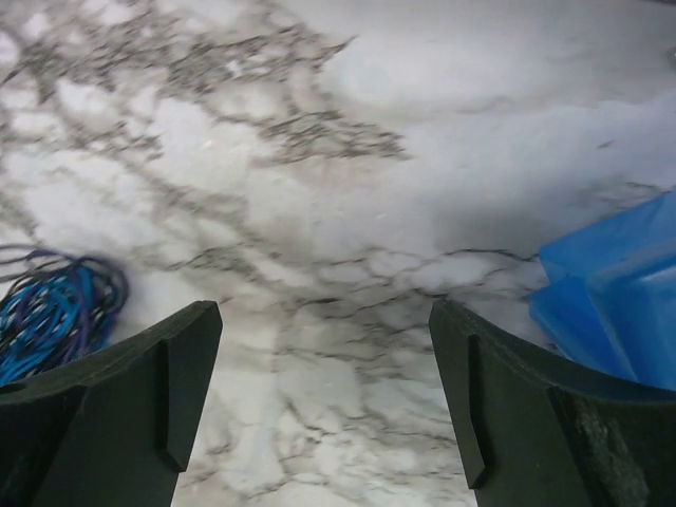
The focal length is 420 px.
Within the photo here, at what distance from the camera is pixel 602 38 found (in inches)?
6.42

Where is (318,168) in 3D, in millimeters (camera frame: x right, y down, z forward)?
(-10, -40, 193)

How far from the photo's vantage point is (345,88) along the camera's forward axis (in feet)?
0.608

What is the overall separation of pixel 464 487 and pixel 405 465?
1.17 inches

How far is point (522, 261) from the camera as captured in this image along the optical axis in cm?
18.0

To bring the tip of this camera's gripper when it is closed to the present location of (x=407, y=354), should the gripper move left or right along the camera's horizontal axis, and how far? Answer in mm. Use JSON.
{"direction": "right", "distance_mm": 37}

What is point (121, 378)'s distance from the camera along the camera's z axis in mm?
83

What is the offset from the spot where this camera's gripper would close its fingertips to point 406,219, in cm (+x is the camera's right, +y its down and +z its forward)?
(3.6, -3.6, 3.9)

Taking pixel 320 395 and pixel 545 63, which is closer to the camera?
pixel 545 63

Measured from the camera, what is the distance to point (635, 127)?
0.165m

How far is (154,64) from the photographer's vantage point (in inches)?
7.94

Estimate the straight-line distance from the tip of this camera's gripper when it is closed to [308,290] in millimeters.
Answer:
53

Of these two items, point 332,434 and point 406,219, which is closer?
point 406,219

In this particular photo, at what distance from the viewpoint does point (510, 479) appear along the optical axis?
8.3 centimetres

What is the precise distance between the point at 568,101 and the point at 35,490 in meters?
0.202

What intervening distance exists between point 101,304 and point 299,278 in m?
0.111

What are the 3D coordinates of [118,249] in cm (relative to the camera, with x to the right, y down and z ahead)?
(-11.8, -0.3, 22.0)

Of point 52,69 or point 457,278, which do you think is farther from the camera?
point 52,69

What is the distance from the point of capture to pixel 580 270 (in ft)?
0.513

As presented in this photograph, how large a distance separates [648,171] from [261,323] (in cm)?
18.3

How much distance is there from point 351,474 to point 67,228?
0.201 metres

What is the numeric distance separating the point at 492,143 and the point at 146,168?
16.8cm

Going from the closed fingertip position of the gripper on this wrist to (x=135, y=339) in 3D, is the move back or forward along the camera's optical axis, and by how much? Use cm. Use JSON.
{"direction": "back", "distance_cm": 4.6}

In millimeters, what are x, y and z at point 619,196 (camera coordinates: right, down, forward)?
(115, -24, 169)

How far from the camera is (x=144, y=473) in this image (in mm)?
93
